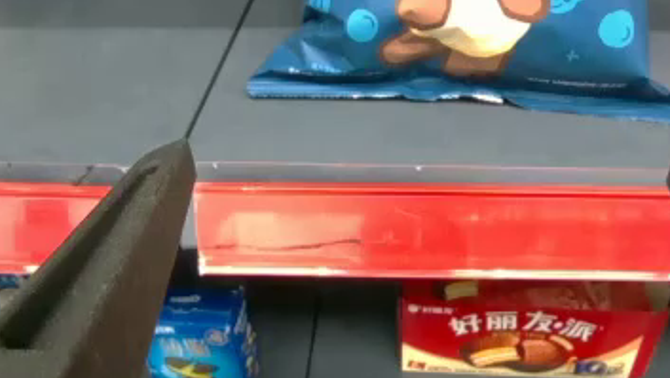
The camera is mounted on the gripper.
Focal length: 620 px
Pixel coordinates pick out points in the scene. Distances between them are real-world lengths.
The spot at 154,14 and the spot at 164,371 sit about 353 mm from each other.
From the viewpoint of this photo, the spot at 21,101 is 318 mm away.
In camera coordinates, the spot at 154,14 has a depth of 394 mm.
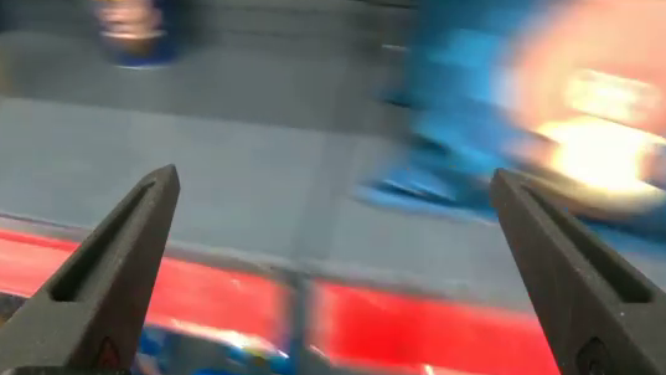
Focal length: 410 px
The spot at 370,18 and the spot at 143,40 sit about 225 mm from each other.
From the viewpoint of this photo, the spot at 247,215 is 250 mm away.
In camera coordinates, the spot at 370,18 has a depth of 414 mm.
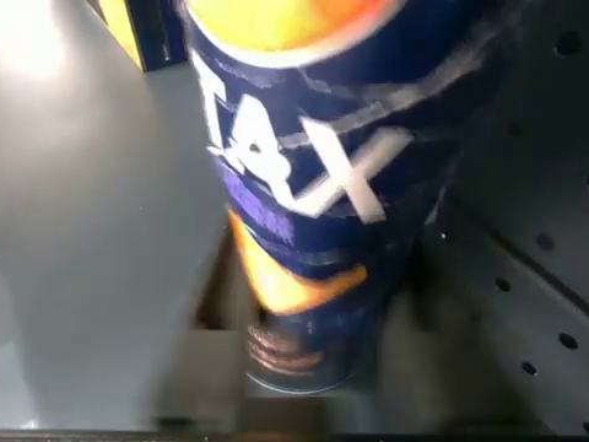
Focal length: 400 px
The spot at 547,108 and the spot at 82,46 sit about 344 mm from each other.
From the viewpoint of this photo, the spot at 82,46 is 321 mm away.
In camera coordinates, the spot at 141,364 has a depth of 162 mm.
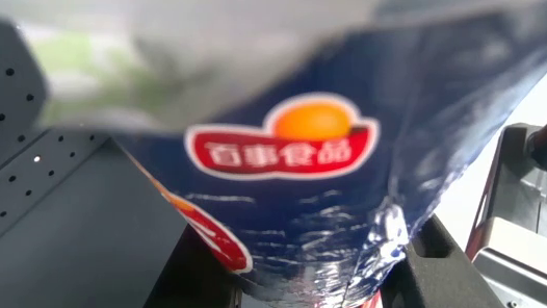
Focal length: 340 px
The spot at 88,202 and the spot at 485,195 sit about 475 mm from each other.
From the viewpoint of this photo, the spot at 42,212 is 293 mm away.
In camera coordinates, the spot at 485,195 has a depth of 449 mm.
